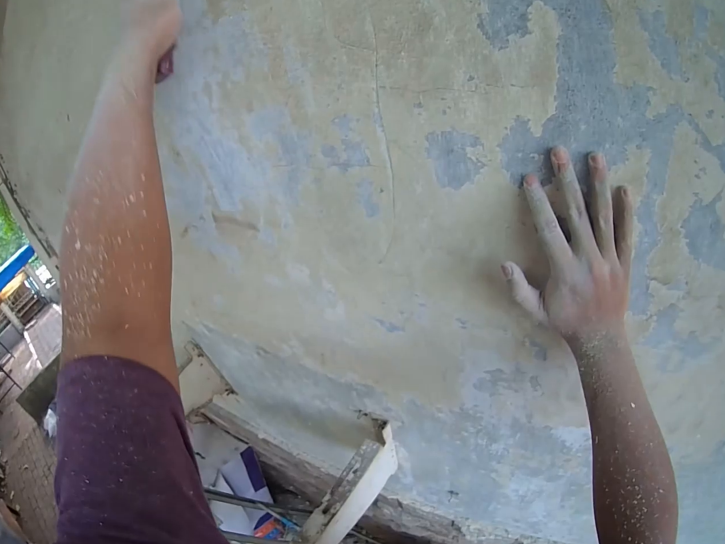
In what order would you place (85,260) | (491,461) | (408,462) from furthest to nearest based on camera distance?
(408,462), (491,461), (85,260)

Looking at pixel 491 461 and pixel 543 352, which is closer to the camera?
pixel 543 352

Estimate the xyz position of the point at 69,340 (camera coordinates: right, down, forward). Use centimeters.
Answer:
(-17.1, 4.0, 15.1)

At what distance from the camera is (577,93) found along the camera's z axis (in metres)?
0.191

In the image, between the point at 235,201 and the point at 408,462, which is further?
the point at 408,462

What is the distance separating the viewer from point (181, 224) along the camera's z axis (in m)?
0.536

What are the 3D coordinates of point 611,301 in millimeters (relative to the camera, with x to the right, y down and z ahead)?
(206, 20, 235)

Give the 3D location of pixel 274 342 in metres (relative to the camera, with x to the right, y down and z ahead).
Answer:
(-0.163, 0.132, 0.636)

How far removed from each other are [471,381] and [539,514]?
1.771 ft

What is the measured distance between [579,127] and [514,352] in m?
0.245

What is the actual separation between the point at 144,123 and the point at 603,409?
1.381 ft

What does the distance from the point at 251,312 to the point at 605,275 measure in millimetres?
544

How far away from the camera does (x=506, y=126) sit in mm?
234

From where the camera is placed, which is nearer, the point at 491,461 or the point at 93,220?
the point at 93,220

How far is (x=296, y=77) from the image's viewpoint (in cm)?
28.3

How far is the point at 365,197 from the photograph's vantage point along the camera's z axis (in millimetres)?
336

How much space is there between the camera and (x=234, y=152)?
378 mm

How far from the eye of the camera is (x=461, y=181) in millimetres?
281

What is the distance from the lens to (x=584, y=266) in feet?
0.753

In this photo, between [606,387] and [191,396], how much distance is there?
1019mm

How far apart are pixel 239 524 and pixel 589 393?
1710mm

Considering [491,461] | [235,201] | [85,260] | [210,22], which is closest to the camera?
[85,260]

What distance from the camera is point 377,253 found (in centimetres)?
37.1
